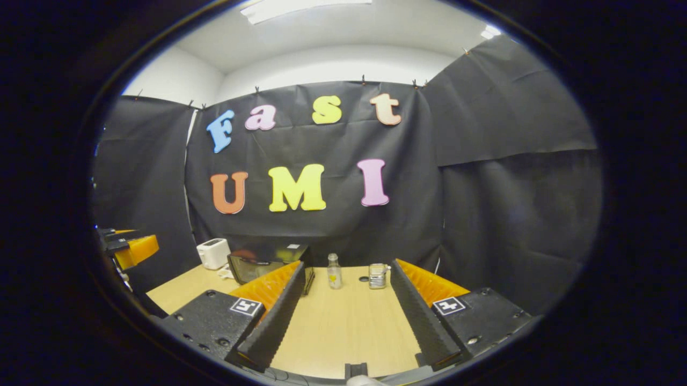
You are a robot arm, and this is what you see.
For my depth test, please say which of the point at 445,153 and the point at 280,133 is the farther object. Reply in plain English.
The point at 280,133 is the more distant one.
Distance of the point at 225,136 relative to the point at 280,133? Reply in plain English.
My estimate is 440 millimetres.
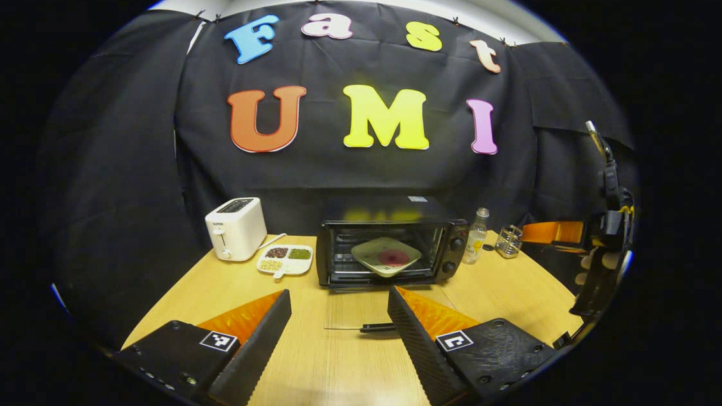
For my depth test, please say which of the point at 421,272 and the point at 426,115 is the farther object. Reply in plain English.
The point at 426,115 is the more distant one.
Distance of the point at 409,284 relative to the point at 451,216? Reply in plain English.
My estimate is 215 millimetres.
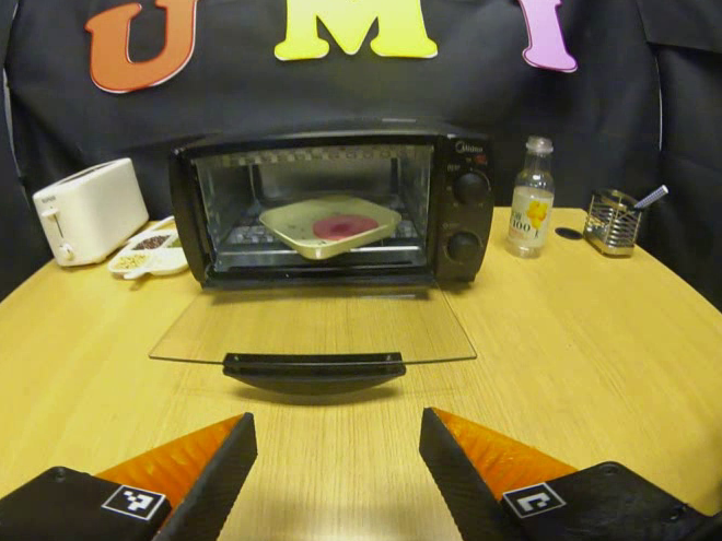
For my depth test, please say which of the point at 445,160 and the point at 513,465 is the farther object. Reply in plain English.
The point at 445,160 is the more distant one.
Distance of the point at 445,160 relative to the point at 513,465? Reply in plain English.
My estimate is 303 millimetres.
